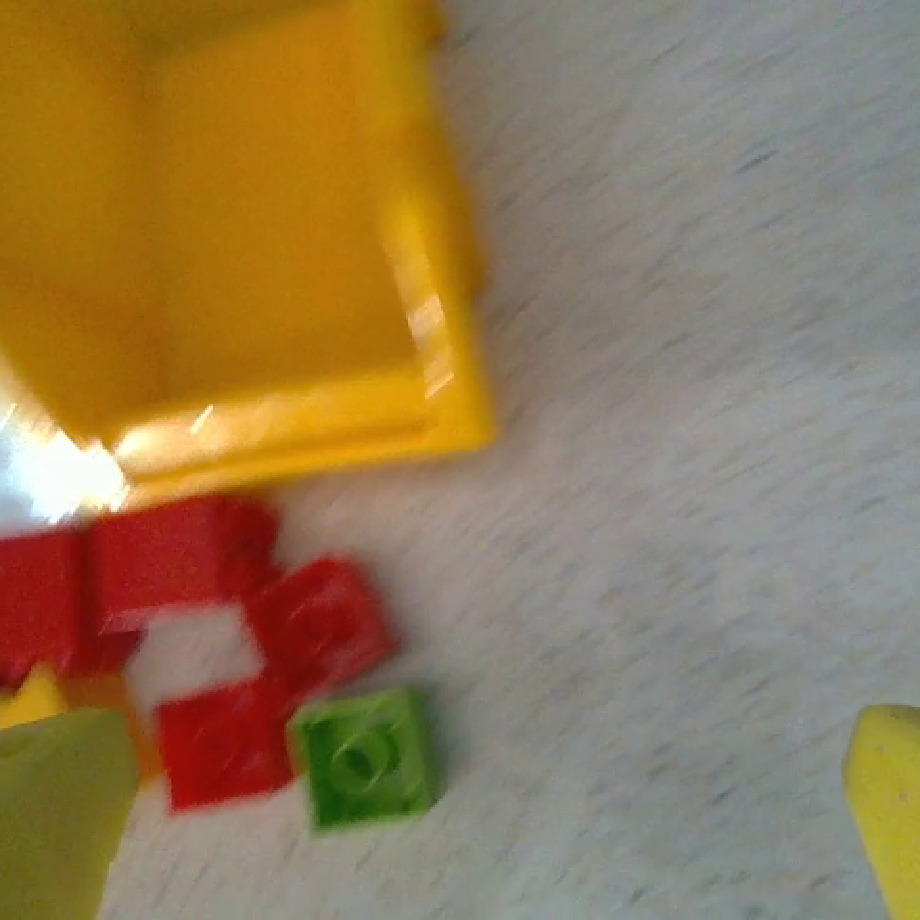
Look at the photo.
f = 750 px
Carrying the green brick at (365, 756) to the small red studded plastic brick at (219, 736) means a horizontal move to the left in the frame.
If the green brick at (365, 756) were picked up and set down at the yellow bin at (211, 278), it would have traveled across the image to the left.
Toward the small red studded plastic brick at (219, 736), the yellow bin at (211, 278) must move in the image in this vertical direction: down.
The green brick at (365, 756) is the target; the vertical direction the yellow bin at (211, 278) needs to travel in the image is down.
